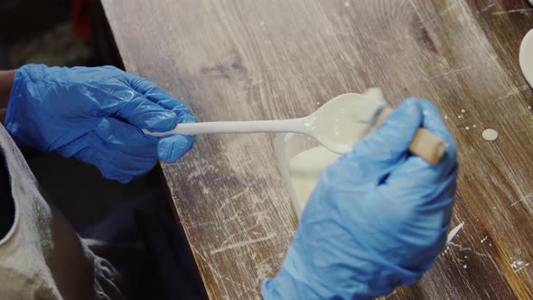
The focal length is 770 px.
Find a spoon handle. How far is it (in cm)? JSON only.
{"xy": [235, 127], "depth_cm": 56.3}
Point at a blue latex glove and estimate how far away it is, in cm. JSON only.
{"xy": [96, 117], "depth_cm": 59.3}
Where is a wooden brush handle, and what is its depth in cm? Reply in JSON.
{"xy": [422, 142], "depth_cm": 46.4}
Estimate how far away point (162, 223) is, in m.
0.717
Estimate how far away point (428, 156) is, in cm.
45.8
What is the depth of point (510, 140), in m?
0.612
